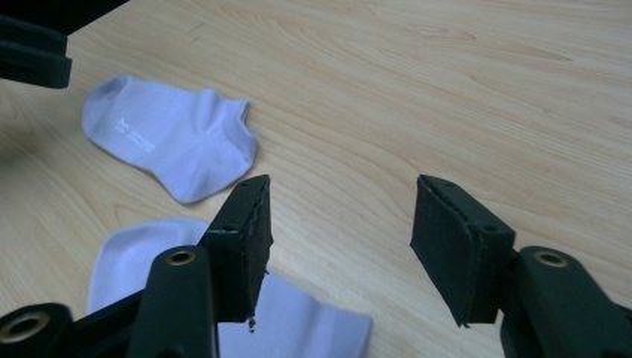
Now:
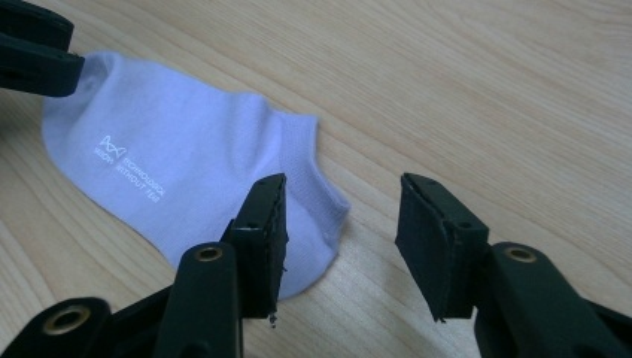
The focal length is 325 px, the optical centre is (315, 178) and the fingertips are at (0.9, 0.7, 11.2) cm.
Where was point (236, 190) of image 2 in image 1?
[197, 140]
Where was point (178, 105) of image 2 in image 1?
[165, 103]
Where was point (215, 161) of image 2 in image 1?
[186, 128]
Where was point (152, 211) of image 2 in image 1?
[147, 156]
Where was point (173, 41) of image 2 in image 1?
[164, 69]
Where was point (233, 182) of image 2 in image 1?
[195, 136]
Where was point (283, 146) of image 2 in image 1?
[226, 116]
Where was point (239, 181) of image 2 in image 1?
[199, 135]
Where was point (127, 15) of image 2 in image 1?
[135, 57]
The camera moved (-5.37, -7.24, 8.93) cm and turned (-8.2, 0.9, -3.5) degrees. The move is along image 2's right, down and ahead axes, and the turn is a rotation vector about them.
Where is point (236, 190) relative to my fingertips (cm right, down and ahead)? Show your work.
In image 1: (197, 140)
Lens distortion: small
Corrected for the turn = (197, 140) rotated by (8.2, -0.9, 3.5) degrees = (192, 84)
Shift in y = 84 - 190 = -106 px
Pixels from centre = 84 - 178 = -94 px
Depth = (focal length × move down - pixels from centre × move ahead) / shift = (325 × (-7.24) - (-94) × 8.93) / (-106) = (-2353 - (-839.42)) / (-106) = -1513.58 / (-106) = 14.3 cm
Right of the camera = (x - centre x) × depth / focal length = (236 - 315) × 14.3 / 325 = -3.5 cm
Down from the camera = (y - centre y) × depth / focal length = (190 - 178) × 14.3 / 325 = 0.5 cm
From the fingertips = (right, down, depth) - fingertips = (-3.5, 0.5, 14.3) - (0.9, 0.7, 11.2) = (-4.4, -0.2, 3.1) cm
Is that point where the fingertips would close? no
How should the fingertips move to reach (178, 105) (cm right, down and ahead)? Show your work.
In image 1: (165, 103)
Lens distortion: small
Corrected for the turn = (165, 103) rotated by (8.2, -0.9, 3.5) degrees = (158, 41)
Shift in y = 41 - 105 = -64 px
Pixels from centre = 41 - 178 = -137 px
Depth = (focal length × move down - pixels from centre × move ahead) / shift = (325 × (-7.24) - (-137) × 8.93) / (-64) = (-2353 - (-1223.41)) / (-64) = -1129.59 / (-64) = 17.6 cm
Right of the camera = (x - centre x) × depth / focal length = (178 - 315) × 17.6 / 325 = -7.4 cm
Down from the camera = (y - centre y) × depth / focal length = (105 - 178) × 17.6 / 325 = -4.0 cm
From the fingertips = (right, down, depth) - fingertips = (-7.4, -4.0, 17.6) - (0.9, 0.7, 11.2) = (-8.3, -4.7, 6.4) cm
Is that point where the fingertips would close? no
